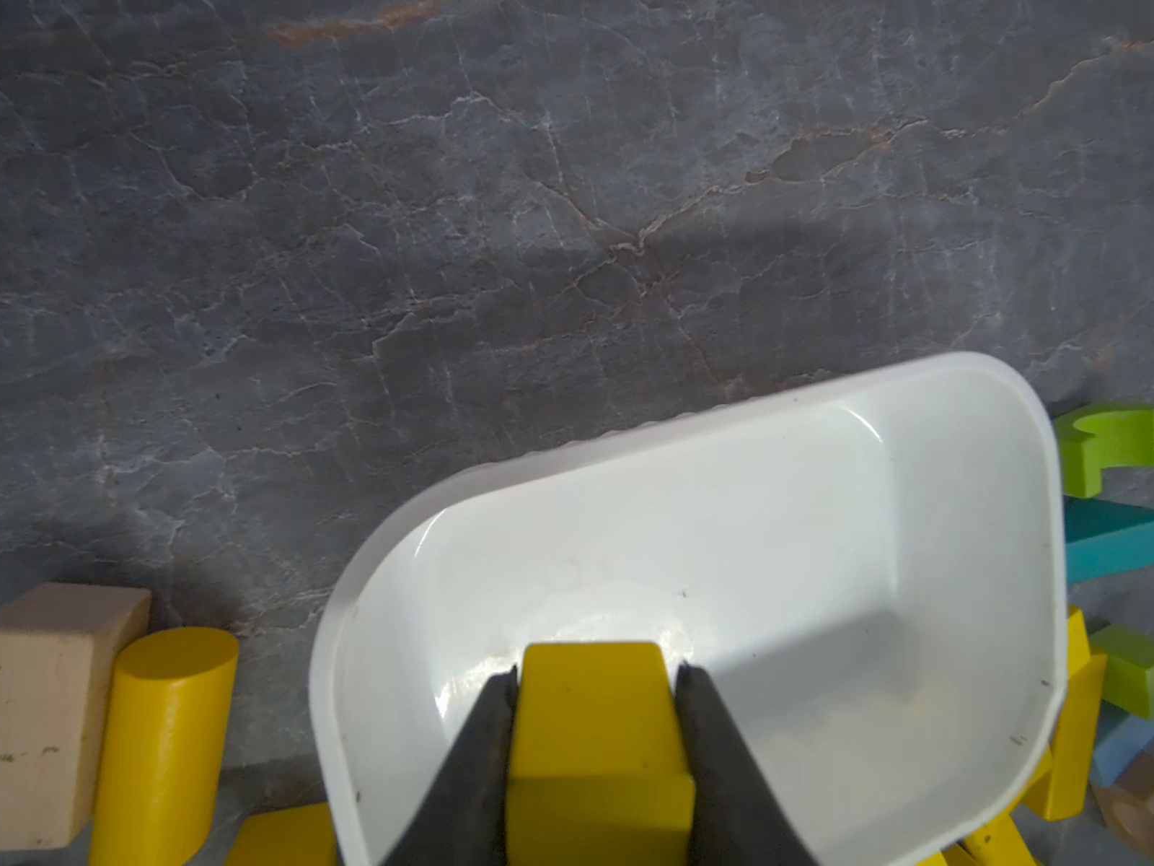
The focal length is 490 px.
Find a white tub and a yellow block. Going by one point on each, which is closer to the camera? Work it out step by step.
White tub: at (974, 419), depth ≈ 18.0 cm
Yellow block: at (598, 758), depth ≈ 7.1 cm
Depths: 7.1 < 18.0
Closer to the camera: yellow block
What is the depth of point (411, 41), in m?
0.165
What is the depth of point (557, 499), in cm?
19.1
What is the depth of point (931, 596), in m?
0.217
